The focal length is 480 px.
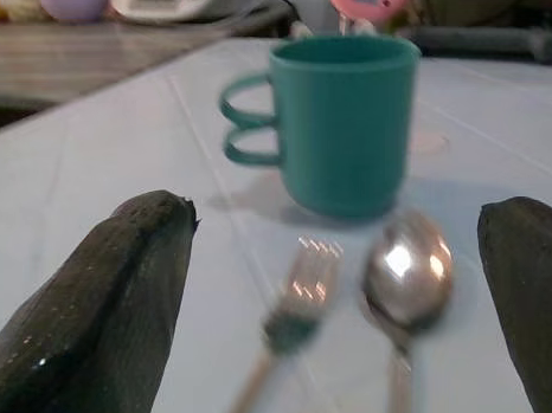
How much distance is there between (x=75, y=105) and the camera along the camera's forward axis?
0.512m

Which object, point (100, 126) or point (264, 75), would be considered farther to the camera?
point (100, 126)

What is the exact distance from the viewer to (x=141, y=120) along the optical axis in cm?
45.4

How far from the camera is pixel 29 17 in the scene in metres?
1.023

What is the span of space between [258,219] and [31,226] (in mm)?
138

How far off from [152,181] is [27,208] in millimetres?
79

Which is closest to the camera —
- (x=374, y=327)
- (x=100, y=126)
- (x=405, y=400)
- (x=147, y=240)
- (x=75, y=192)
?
(x=147, y=240)

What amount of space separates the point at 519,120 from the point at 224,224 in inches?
10.79

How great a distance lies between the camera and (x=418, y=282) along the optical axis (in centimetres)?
19.3

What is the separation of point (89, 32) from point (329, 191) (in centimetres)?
80.5

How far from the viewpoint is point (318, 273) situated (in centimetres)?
22.8

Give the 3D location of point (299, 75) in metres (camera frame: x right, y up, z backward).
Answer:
(0.011, 0.063, -0.226)

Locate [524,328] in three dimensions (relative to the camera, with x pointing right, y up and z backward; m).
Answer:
(0.044, -0.021, -0.082)

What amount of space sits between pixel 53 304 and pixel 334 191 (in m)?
0.201

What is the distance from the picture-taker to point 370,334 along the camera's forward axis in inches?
7.82

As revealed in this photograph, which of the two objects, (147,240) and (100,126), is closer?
(147,240)

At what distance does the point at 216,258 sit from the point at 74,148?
0.216 m

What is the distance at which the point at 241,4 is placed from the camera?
35.42 inches

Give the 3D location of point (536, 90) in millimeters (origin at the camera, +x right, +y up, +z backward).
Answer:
(261, 117, -458)

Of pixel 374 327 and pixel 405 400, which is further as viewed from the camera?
pixel 374 327

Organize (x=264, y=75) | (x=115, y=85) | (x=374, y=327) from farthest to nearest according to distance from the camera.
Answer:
(x=115, y=85) → (x=264, y=75) → (x=374, y=327)

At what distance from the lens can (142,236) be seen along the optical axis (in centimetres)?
7.7

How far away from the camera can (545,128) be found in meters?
0.373
